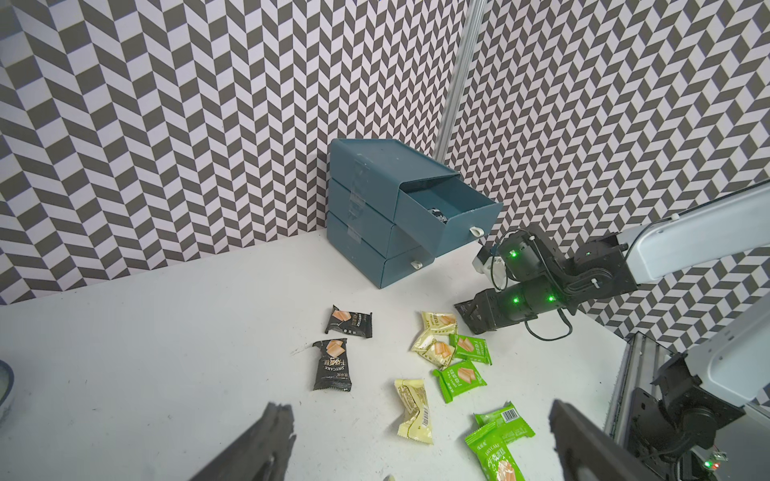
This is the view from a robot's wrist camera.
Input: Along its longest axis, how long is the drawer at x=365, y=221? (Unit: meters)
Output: close to 0.205 meters
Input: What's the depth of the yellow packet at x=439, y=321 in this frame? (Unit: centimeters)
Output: The depth is 52.9 centimeters.
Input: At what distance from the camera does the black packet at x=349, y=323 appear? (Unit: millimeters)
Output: Estimated at 480 millimeters.
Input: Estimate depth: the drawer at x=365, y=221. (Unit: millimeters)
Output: It's roughly 537 millimeters from the lens.
